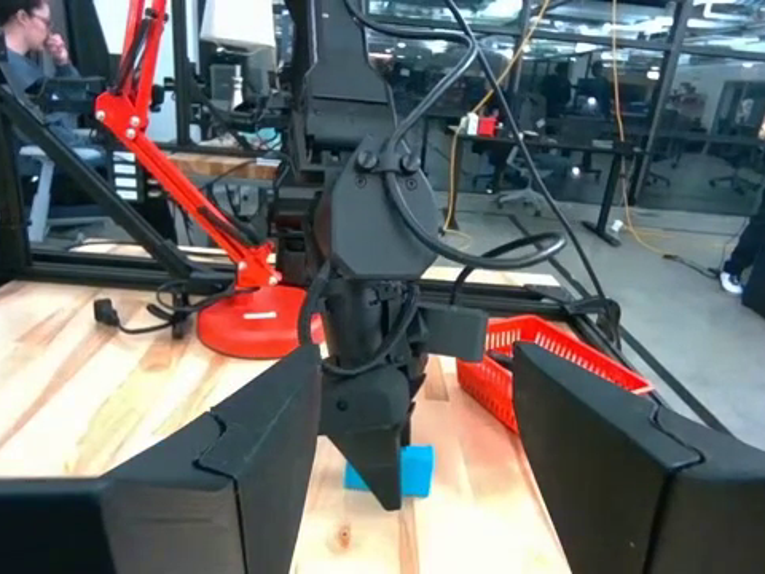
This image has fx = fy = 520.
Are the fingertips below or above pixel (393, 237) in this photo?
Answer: below
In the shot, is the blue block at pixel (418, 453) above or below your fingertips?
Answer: below
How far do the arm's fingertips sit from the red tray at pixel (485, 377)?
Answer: 378 mm
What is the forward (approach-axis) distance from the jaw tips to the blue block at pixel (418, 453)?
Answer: 203 mm
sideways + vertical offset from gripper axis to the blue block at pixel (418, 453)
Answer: right: 18 mm, down: 184 mm
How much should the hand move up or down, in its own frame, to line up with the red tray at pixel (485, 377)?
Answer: down: 190 mm
